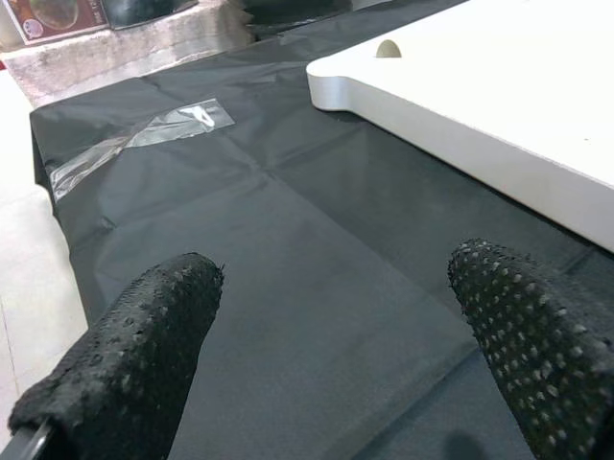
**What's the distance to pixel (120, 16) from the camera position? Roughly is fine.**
889 millimetres.

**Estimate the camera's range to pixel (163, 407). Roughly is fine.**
68 millimetres.

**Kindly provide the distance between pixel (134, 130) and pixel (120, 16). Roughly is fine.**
697 millimetres.

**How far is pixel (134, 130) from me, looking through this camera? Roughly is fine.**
376 millimetres.

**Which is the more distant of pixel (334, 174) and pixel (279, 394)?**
Pixel (334, 174).

